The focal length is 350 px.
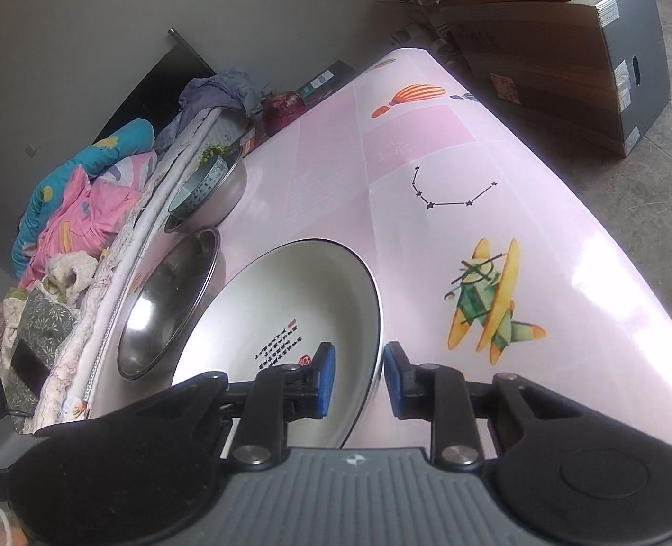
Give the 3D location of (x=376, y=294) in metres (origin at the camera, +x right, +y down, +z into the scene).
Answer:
(0.018, 0.009, 0.157)

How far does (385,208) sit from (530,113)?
0.951 meters

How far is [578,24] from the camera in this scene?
464 mm

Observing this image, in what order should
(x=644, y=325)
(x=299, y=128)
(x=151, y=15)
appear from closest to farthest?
1. (x=644, y=325)
2. (x=299, y=128)
3. (x=151, y=15)

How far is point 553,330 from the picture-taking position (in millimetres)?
143

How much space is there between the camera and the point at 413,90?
38.5cm

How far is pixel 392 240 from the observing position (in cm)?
24.6

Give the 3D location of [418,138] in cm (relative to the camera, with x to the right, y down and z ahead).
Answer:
(7.4, -12.3, 30.2)

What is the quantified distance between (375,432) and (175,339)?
20.8cm

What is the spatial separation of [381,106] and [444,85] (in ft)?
0.301

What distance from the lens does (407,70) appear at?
0.459 meters

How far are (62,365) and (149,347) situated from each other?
33.2 cm

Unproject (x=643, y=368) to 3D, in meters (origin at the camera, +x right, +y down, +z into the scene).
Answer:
(0.131, 0.042, 0.105)

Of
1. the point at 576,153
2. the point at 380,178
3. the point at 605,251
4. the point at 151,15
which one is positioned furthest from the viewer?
the point at 151,15

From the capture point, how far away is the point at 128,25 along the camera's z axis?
142.7 cm

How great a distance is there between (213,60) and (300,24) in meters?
0.528

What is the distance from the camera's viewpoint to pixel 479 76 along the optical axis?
0.988 m

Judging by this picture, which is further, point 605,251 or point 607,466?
point 605,251

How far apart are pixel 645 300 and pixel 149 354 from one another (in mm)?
467

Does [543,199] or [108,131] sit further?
[108,131]

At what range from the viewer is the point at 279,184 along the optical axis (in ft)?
1.406

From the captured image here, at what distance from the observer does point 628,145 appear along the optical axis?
0.631m
